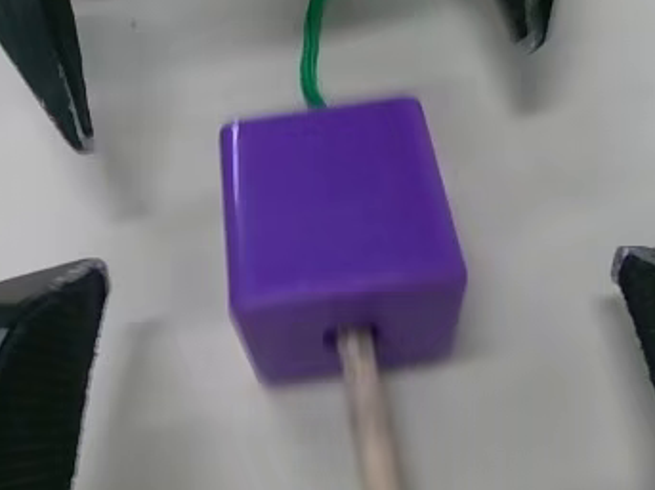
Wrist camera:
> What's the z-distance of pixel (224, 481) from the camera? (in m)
0.104 m
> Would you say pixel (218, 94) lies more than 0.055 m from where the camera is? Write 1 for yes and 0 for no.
1
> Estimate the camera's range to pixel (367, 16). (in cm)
14.3 cm
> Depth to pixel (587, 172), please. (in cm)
12.3 cm
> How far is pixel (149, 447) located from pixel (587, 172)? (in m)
0.081 m
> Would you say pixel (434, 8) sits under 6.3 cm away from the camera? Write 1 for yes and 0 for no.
0
